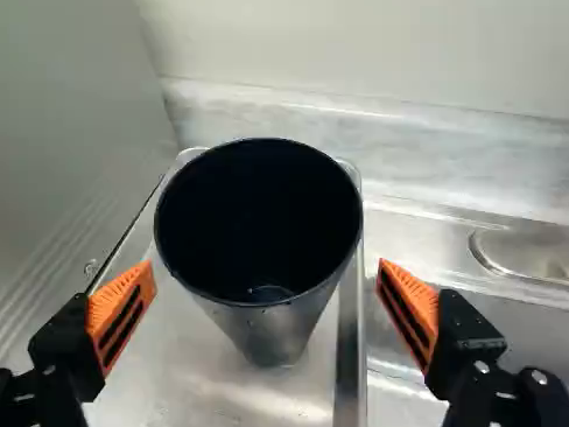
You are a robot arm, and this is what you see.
### The spot at pixel (224, 132) nearer to the lens than the spot at (227, 426)? Answer in JSON.
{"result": false}

### Which has the lower depth value, the spot at pixel (97, 42) or the spot at pixel (469, 340)? Answer in JSON.
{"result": "spot at pixel (469, 340)"}

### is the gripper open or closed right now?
it's open

### How much more distant from the viewpoint is the spot at pixel (48, 242) than the spot at pixel (20, 180) in inches? Answer in JSON.
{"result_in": 1.1}

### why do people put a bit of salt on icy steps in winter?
salt lowers the freezing point of water, so the ice melts and the steps get less slippery.

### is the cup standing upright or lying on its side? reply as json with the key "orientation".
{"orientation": "upright"}

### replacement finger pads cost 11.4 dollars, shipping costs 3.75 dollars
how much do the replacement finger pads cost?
11.4 dollars

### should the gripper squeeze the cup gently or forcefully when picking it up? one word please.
gently

### How far is the spot at pixel (75, 205) away from the spot at (227, 426) in inches? Answer in JSON.
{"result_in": 7.9}

